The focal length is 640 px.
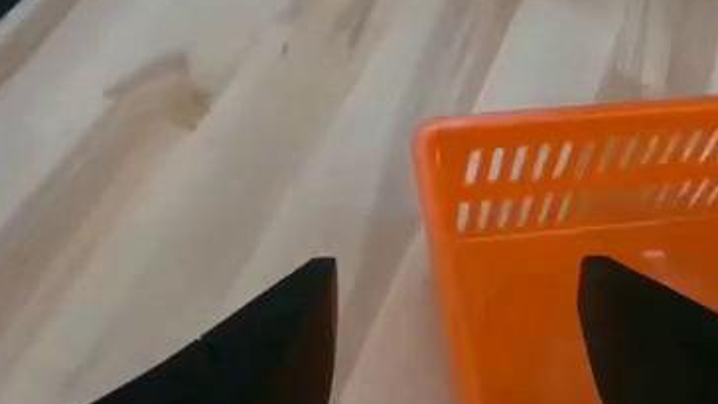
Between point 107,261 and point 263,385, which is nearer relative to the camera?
point 263,385

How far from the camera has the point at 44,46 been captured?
0.852ft

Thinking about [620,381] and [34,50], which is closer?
[620,381]

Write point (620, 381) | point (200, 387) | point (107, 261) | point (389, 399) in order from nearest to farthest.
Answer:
point (200, 387) < point (620, 381) < point (389, 399) < point (107, 261)

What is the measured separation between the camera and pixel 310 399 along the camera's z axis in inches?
3.49

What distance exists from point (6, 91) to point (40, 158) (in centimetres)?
3.5

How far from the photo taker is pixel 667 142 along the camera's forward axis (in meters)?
0.189

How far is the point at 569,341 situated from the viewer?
20.2 cm

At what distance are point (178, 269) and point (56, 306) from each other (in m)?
0.038

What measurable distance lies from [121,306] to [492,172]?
0.122m

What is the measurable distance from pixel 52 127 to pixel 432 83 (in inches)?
5.55

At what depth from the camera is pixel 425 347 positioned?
20.3 centimetres

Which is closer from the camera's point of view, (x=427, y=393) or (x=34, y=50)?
(x=427, y=393)

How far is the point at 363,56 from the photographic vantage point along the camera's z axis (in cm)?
26.0

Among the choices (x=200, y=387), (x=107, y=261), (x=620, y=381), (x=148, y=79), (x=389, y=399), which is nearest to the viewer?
(x=200, y=387)

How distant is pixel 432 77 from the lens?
0.839 feet

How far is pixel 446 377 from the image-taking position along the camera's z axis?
19.8 cm

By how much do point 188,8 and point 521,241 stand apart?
0.541ft

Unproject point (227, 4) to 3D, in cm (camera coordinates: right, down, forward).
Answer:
(-5.4, -8.2, 27.2)

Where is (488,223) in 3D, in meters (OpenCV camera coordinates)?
(0.043, 0.007, 0.213)

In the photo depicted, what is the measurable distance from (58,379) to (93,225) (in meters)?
0.050

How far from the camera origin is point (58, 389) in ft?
0.646

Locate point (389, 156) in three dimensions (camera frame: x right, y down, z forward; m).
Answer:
(0.012, -0.017, 0.237)
